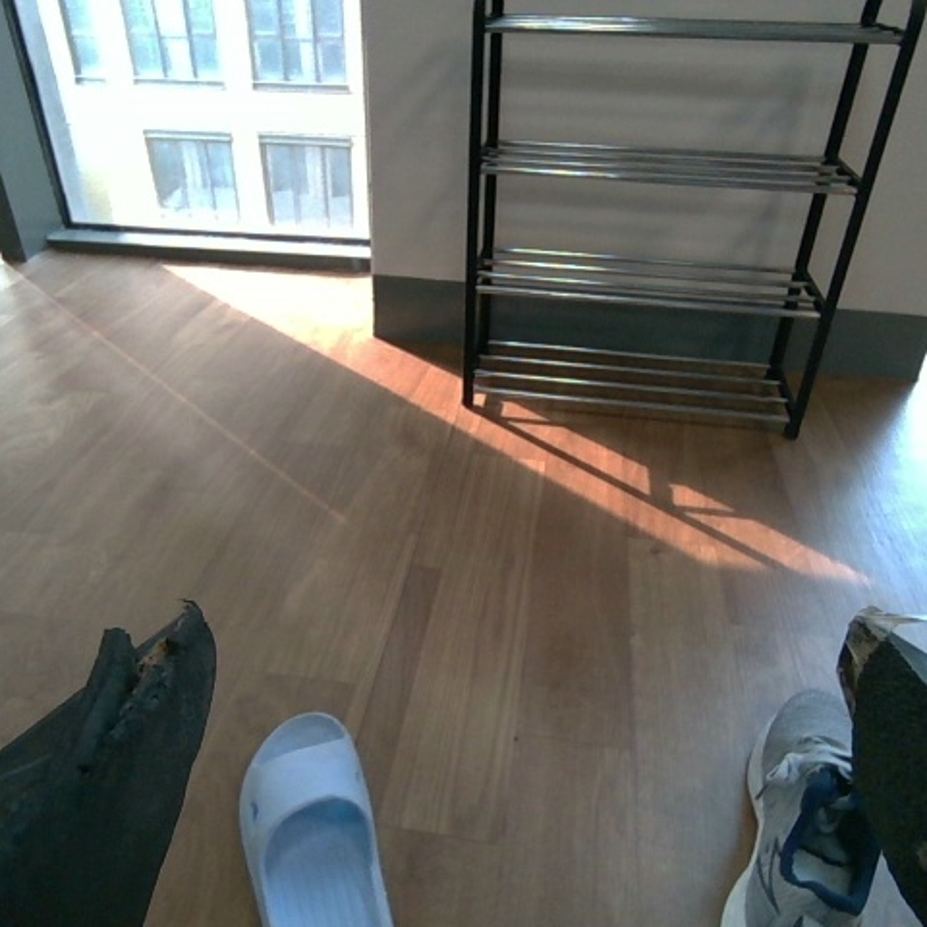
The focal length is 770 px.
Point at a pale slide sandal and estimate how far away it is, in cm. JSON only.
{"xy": [308, 833], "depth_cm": 57.0}
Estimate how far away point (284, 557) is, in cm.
86.3
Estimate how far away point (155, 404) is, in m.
1.15
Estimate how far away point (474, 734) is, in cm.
68.4
